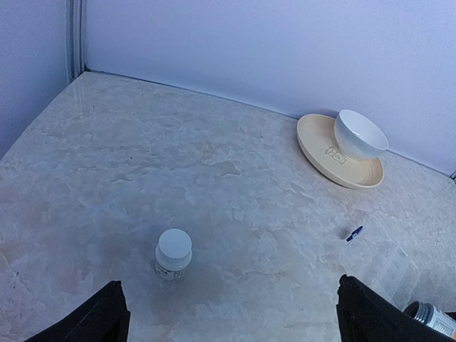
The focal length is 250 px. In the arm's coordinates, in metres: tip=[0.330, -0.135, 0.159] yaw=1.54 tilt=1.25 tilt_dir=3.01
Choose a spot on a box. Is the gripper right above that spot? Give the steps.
Box: pixel (382, 262)
Where the gripper would land: (184, 336)
Gap right in the image ≈ 0.282 m
Gap up in the image ≈ 0.091 m
Image right, in the arm's axes = (cos(yaw), sin(yaw)) = (cos(1.54), sin(1.54)) = (0.031, 1.000)
Image up, in the arm's axes = (-sin(yaw), cos(yaw)) = (-1.000, 0.031)
Move = gap right · image right + gap up · image up = 0.282 · (0.031, 1.000) + 0.091 · (-1.000, 0.031) = (-0.082, 0.285) m
Goal = tip + move = (0.330, -0.135) + (-0.082, 0.285) = (0.248, 0.150) m
Length of the move = √((-0.082)² + 0.285²) = 0.297 m
Lined up (within 0.02 m)? 0.297 ≥ 0.02, so no
